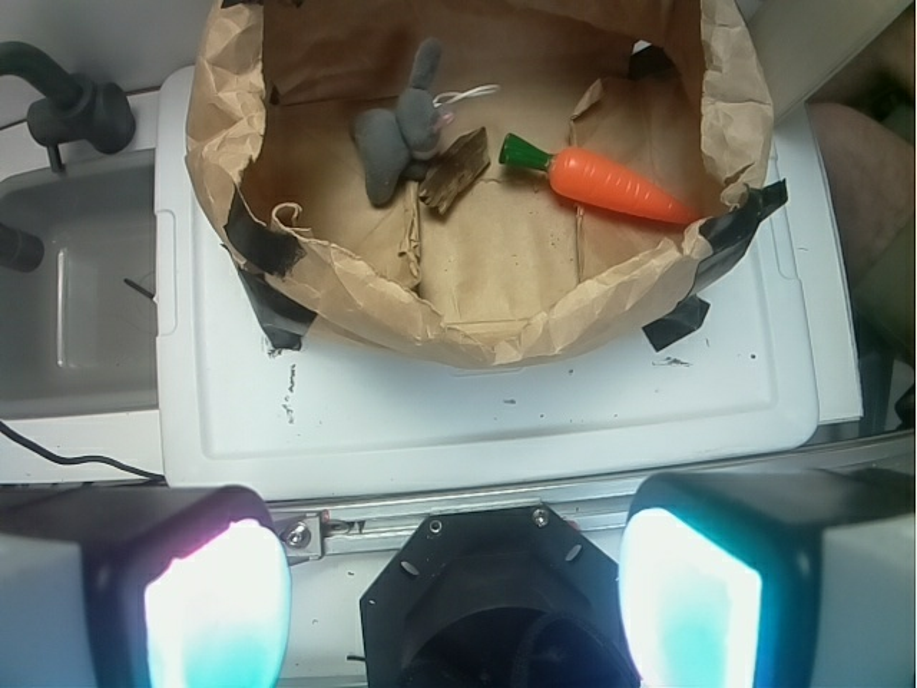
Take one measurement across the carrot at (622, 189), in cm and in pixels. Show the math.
True size ≈ 12.9 cm
Endpoints: (502, 150), (695, 214)
Size in the image = √((695 - 502)² + (214 - 150)²) = 203 px
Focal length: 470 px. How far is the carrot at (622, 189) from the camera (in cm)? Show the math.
Distance from the camera = focal length × true size / size in the image = 470 × 12.9 / 203 = 29.9 cm
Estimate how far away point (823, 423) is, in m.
0.315
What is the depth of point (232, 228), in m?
0.186
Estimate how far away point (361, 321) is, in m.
0.183
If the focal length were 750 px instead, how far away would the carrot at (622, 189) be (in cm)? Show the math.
Distance from the camera = focal length × true size / size in the image = 750 × 12.9 / 203 = 47.7 cm
